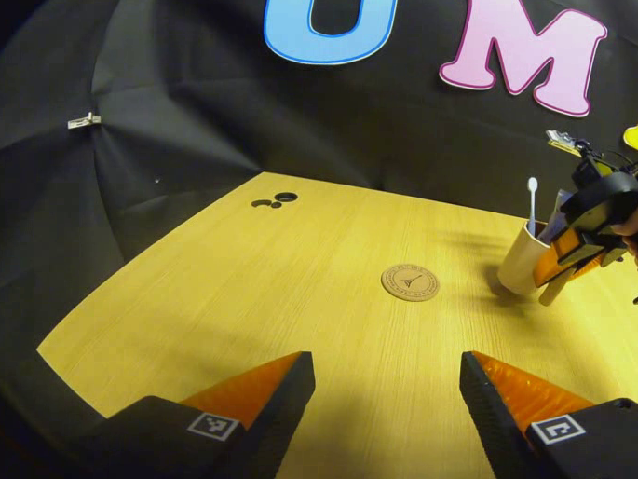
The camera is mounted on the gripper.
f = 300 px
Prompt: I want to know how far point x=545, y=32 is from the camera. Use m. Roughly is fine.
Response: Looks like 0.33m.

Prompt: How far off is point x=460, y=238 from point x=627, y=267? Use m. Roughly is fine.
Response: Roughly 0.48m in a straight line.

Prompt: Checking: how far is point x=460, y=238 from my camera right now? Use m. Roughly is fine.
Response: 0.54m, roughly.

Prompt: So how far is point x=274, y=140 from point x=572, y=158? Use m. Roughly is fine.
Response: About 0.74m apart.

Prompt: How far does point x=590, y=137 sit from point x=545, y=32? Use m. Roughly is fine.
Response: They're about 0.31m apart.

